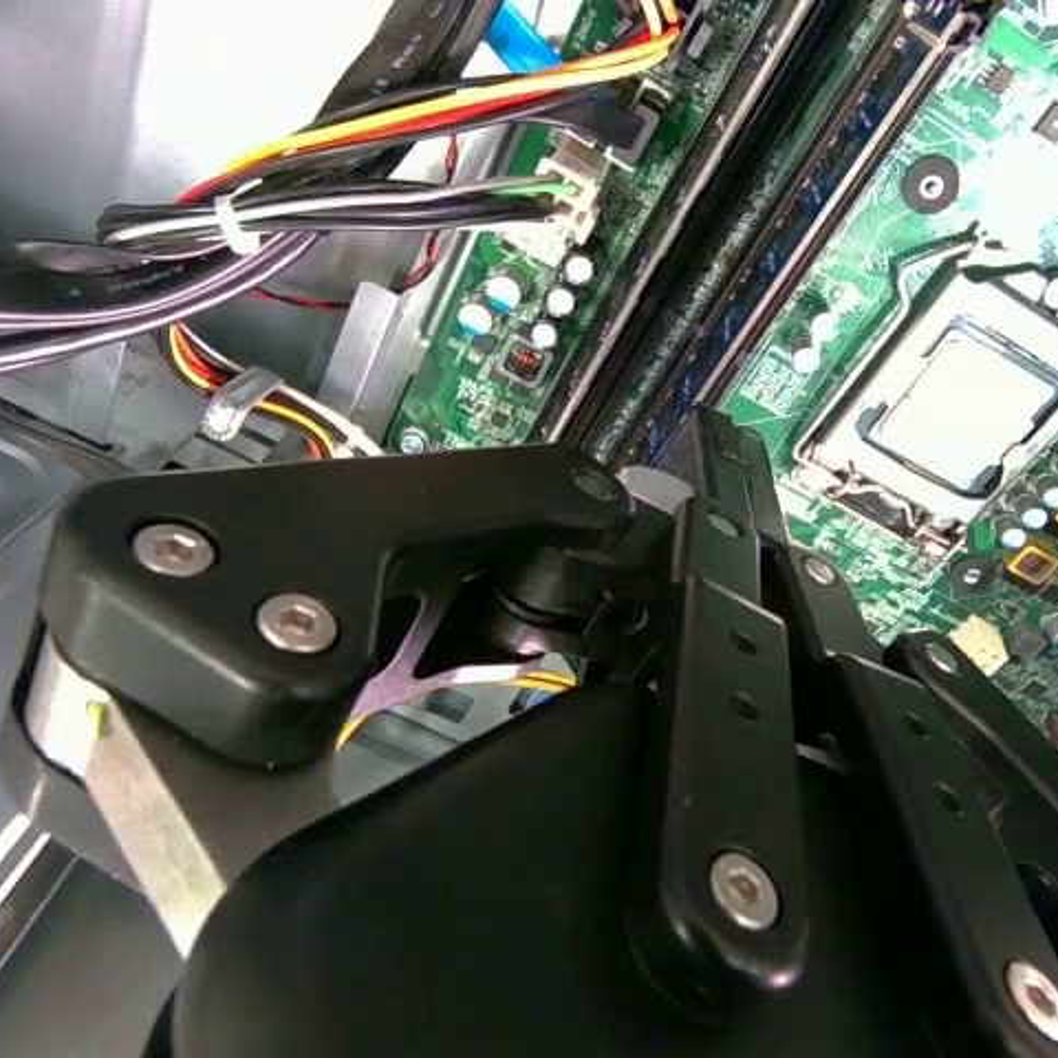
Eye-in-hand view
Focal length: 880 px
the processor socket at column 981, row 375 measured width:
6.6 cm
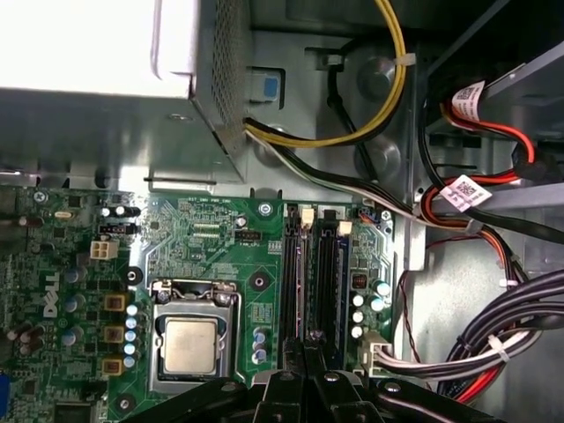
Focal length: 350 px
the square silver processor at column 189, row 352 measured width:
3.0 cm
